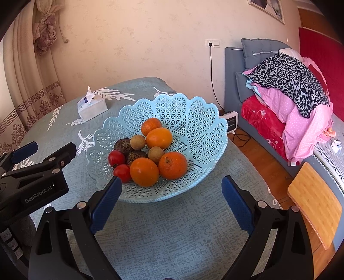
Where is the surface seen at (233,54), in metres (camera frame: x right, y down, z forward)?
(0.675, -0.931, 1.082)

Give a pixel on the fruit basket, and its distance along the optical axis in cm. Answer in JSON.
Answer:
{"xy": [194, 121], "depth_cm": 23.4}

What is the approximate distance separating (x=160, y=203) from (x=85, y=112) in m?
0.350

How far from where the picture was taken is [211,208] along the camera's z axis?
139 millimetres

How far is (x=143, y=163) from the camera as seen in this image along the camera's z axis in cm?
15.9

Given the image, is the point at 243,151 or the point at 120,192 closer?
the point at 120,192

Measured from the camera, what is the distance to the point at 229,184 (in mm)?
92

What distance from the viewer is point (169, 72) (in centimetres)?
113.5

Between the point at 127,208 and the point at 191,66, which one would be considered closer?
the point at 127,208

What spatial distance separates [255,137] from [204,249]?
135.8cm

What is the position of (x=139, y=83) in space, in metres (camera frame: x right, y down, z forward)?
(-0.127, -0.241, 0.500)

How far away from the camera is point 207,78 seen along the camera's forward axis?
1290 millimetres

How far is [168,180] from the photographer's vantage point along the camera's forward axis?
0.177 metres

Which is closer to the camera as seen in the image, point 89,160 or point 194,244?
point 194,244

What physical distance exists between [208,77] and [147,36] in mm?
767

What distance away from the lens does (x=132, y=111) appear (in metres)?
0.262

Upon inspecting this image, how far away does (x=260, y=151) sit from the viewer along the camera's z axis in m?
1.089

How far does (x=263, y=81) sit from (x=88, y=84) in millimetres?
1623
